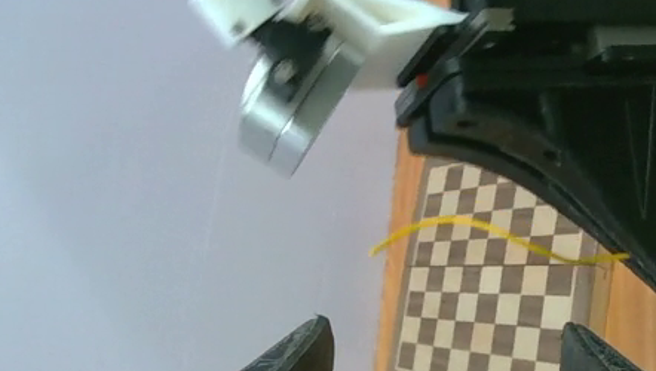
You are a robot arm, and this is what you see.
z offset the spot at pixel 312,270 from the spot at pixel 650,318: 32.9cm
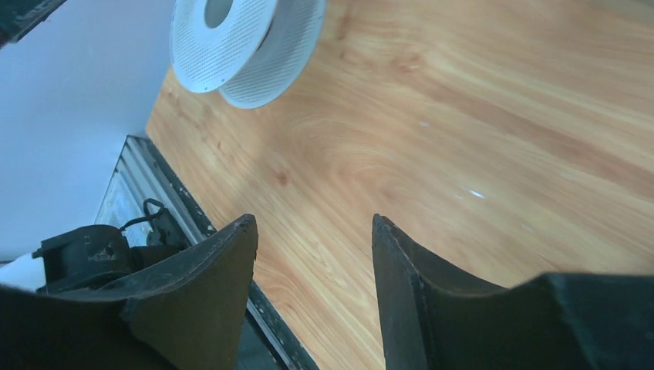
z offset the spot at pixel 173,44 from the spot at pixel 474,32: 15.4cm
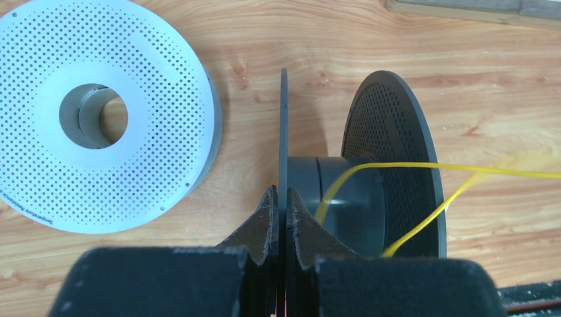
z offset the spot at pixel 212,32 from the spot at pixel 350,143: 8.1cm
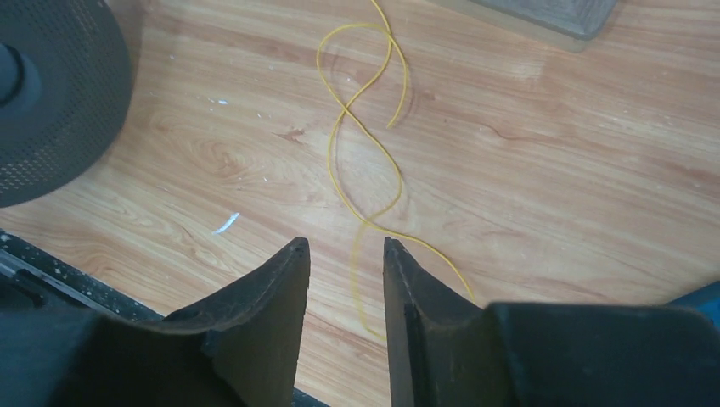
z offset the spot at pixel 120,63 from the spot at pixel 229,287: 21.1cm
